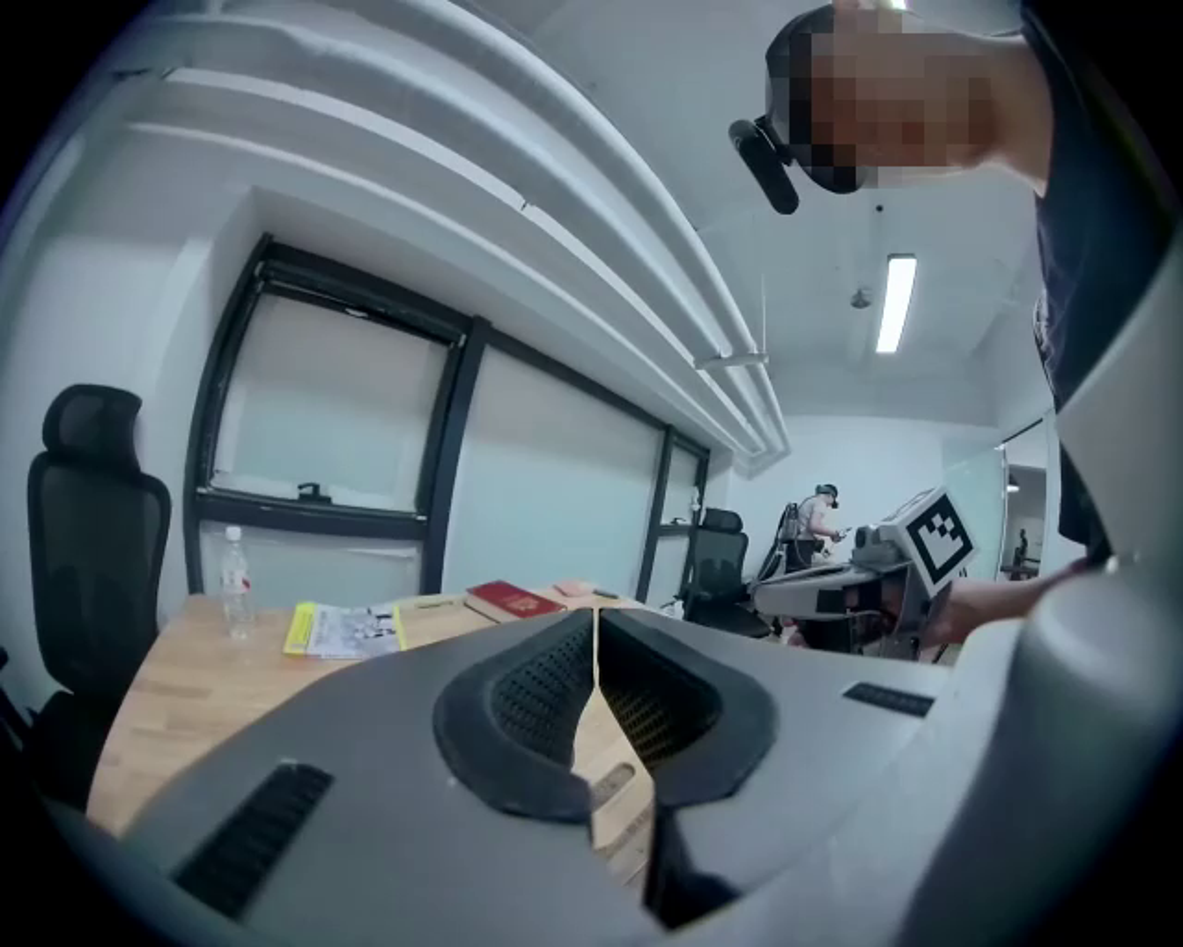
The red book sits 0.766 metres from the camera.
